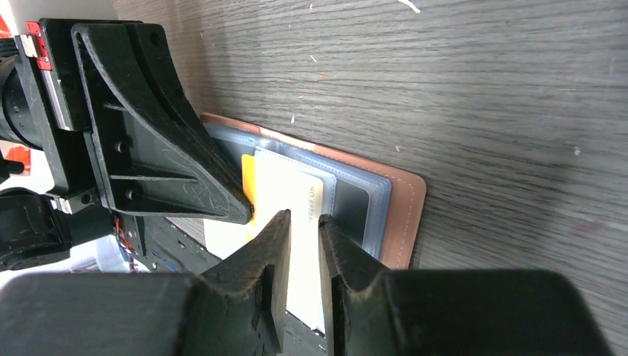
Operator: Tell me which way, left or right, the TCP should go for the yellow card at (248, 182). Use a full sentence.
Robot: Aligning the TCP with the yellow card at (248, 182) requires a shift to the left.
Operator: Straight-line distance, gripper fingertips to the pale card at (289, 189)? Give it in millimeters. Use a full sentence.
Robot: From the fingertips, the distance to the pale card at (289, 189) comes to 20mm.
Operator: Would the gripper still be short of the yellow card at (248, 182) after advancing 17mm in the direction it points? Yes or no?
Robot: yes
